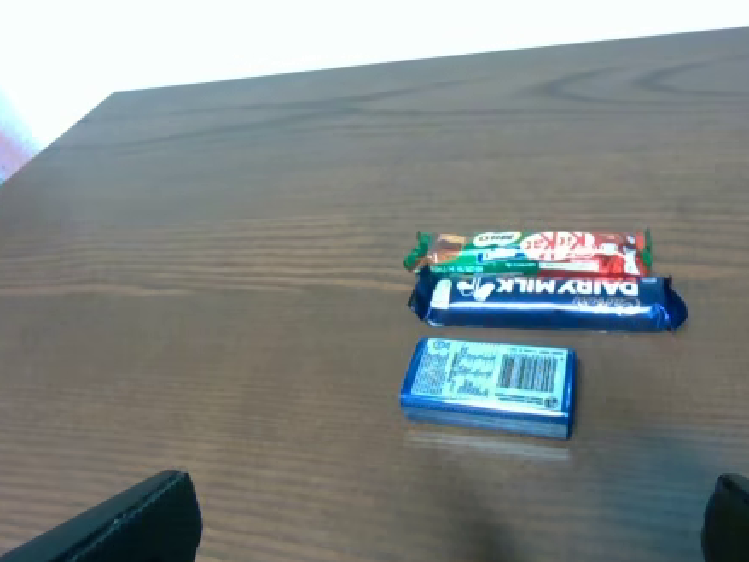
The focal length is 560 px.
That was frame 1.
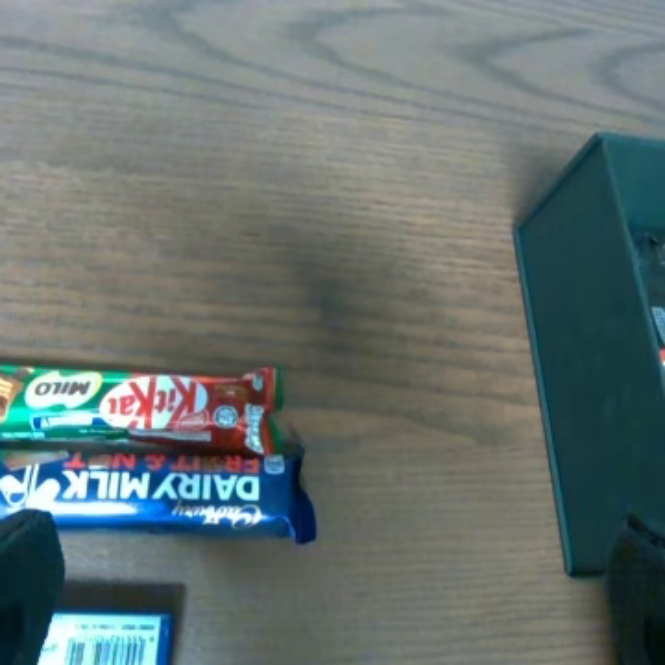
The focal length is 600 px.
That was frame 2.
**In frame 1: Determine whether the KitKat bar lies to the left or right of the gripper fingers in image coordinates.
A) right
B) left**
A

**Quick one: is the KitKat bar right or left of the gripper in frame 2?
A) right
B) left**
B

